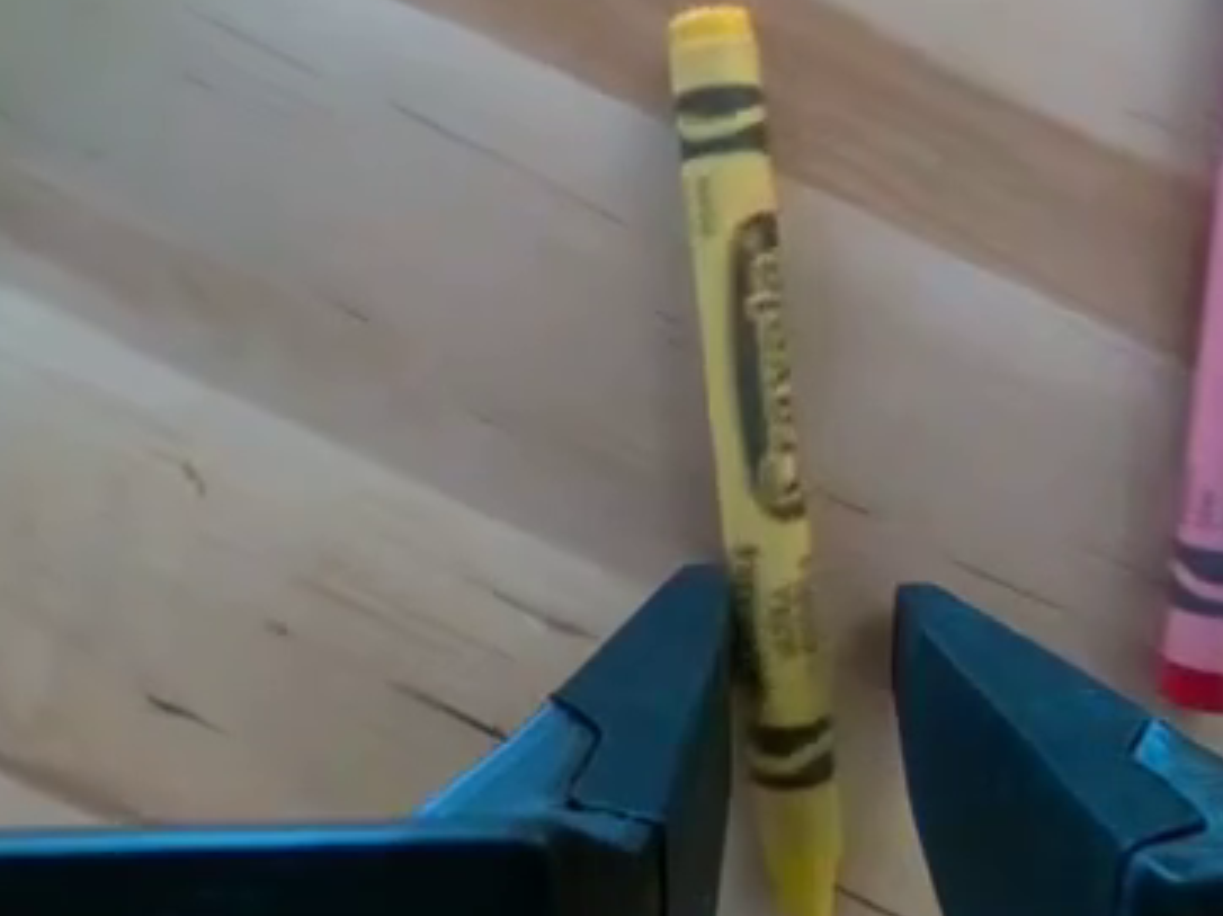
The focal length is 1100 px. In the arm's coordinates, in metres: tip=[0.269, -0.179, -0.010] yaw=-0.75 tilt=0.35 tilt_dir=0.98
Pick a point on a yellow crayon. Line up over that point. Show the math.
Yellow crayon: at (755, 468)
Where the gripper would land: (836, 620)
Error right in the image ≈ -0.008 m
Error up in the image ≈ 0.014 m
Image right, in the arm's axes = (cos(yaw), sin(yaw)) = (cos(-0.75), sin(-0.75)) = (0.732, -0.682)
Image up, in the arm's axes = (-sin(yaw), cos(yaw)) = (0.682, 0.732)
Move = error right × image right + error up × image up = -0.008 × (0.732, -0.682) + 0.014 × (0.682, 0.732) = (0.004, 0.016) m
New position = tip + move = (0.269, -0.179) + (0.004, 0.016) = (0.273, -0.163) m
Distance to move = √(0.004² + 0.016²) = 0.016 m
Already lined up (within 0.02 m)? 0.016 < 0.02, so yes
